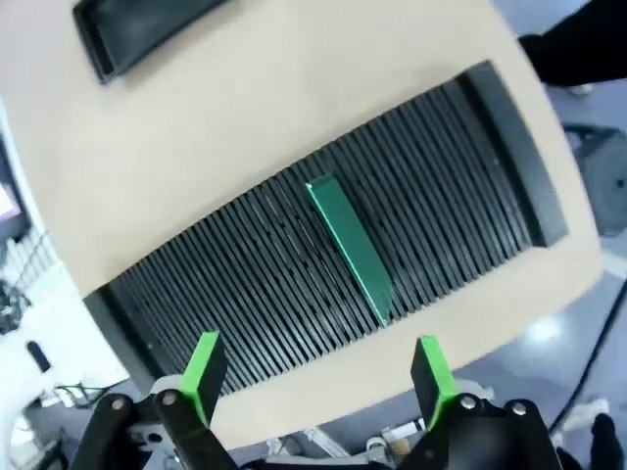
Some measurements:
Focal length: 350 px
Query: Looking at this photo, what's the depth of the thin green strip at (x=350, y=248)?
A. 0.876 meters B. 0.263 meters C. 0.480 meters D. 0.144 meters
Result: B. 0.263 meters
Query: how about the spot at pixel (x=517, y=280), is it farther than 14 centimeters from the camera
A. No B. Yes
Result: B. Yes
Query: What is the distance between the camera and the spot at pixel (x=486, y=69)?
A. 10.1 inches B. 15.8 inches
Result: A. 10.1 inches
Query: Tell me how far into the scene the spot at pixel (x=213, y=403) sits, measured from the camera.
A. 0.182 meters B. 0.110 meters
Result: B. 0.110 meters
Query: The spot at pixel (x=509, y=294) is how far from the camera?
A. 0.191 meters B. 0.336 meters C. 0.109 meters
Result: B. 0.336 meters
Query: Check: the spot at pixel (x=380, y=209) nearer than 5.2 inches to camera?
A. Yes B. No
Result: B. No
